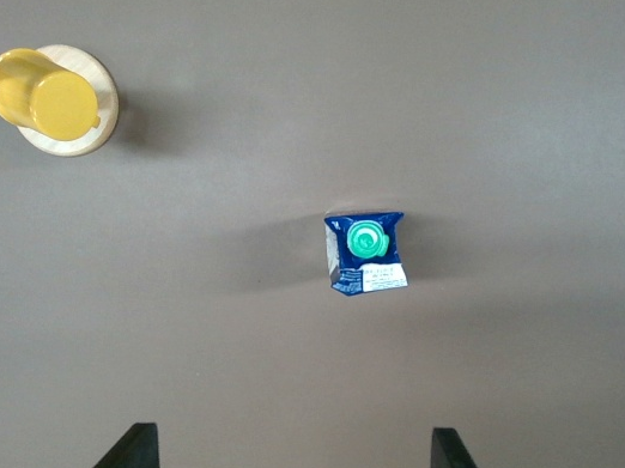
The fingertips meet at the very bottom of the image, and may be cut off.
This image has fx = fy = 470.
Find the left/right offset of the green cap at (366,239) relative to the tips of the gripper.
a. right 5 cm
b. left 5 cm
a.
how far is the green cap at (366,239) in front of gripper along the direction its pointing
a. 51 cm
b. 107 cm
c. 224 cm
d. 25 cm
d.
